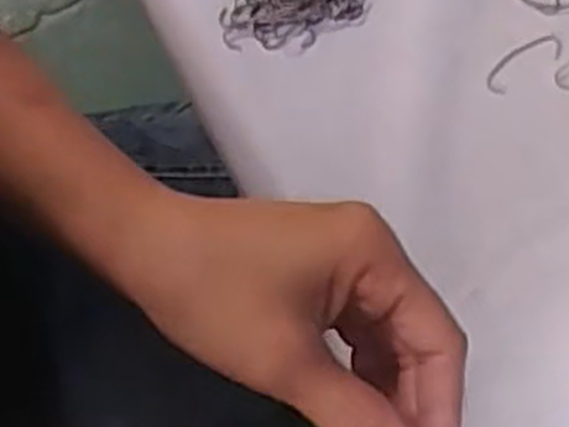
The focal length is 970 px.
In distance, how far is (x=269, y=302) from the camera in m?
0.29

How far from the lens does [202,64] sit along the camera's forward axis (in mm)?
453

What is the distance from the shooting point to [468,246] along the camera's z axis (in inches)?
16.84

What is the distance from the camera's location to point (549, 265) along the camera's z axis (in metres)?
0.42

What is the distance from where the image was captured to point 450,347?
0.30m

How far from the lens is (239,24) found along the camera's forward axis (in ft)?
1.47

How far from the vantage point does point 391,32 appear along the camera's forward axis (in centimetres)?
44.5

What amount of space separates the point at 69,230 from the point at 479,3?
236 mm

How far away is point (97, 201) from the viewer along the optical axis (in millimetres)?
305

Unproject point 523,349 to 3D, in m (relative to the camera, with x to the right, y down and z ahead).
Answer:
(0.103, 0.058, 0.421)

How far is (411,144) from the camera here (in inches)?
17.17

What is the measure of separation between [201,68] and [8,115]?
0.14m

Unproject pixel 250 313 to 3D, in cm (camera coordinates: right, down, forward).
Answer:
(-1.0, 2.8, 28.6)

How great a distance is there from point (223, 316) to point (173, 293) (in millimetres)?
17

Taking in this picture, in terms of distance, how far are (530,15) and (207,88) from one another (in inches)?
6.18

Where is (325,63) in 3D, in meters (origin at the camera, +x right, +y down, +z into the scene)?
(0.019, -0.070, 0.445)
